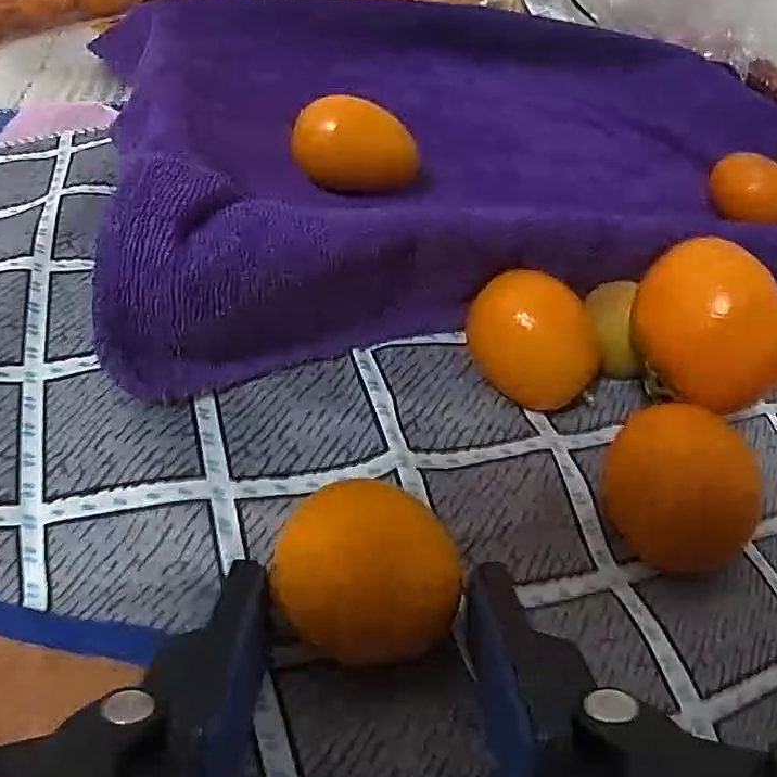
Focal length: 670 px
Input: Who's closer to the camera, the purple towel at (569,144) or the orange at (364,570)?
Output: The orange.
Input: More than 0.9 in wide: is that true of the orange at (364,570)? Answer yes or no.
Output: Yes.
